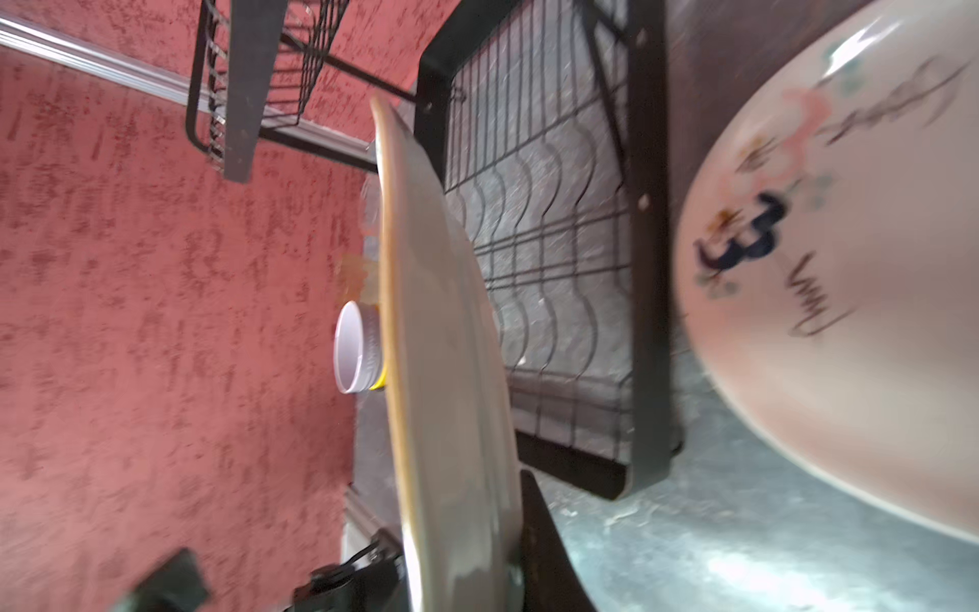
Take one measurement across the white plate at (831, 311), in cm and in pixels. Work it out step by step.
Real size ≈ 18.6 cm
Opposite edges: (826, 35), (826, 479)
Size in the image = 479 - 35 = 444 px
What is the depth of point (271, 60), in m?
0.15
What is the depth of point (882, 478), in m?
0.14
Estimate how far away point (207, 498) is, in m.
0.60
